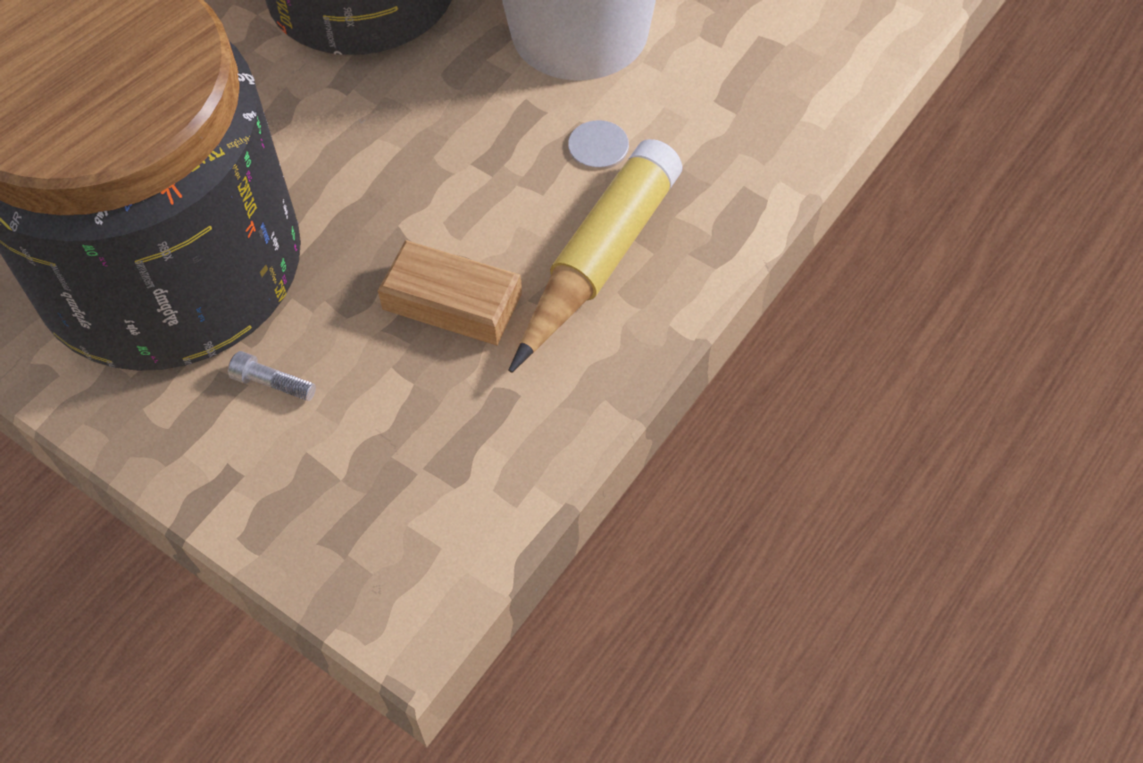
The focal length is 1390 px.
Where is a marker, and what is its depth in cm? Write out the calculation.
Location: (601, 240)
Opposite edges: (567, 244), (611, 274)
Size in pixels = √((611 − 567)² + (274 − 244)²) = 53 px
True size ≈ 1.7 cm
Distance from the camera = focal length × true size ÷ size in pixels = 1390 × 1.7 ÷ 53 = 44.6 cm
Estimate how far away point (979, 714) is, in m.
1.090
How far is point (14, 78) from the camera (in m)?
0.383
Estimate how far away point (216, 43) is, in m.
0.389
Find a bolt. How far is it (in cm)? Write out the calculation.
Location: (268, 376)
Opposite edges: (229, 362), (315, 391)
Size in pixels = √((315 − 229)² + (391 − 362)²) = 91 px
True size ≈ 2.9 cm
Distance from the camera = focal length × true size ÷ size in pixels = 1390 × 2.9 ÷ 91 = 44.3 cm
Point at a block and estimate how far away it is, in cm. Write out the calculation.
Location: (450, 292)
Opposite edges: (388, 272), (512, 311)
Size in pixels = √((512 − 388)² + (311 − 272)²) = 130 px
True size ≈ 4.2 cm
Distance from the camera = focal length × true size ÷ size in pixels = 1390 × 4.2 ÷ 130 = 44.9 cm
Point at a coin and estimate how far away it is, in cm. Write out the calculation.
Location: (598, 145)
Opposite edges: (568, 145), (628, 145)
Size in pixels = 628 − 568 = 60 px
True size ≈ 2.1 cm
Distance from the camera = focal length × true size ÷ size in pixels = 1390 × 2.1 ÷ 60 = 48.6 cm
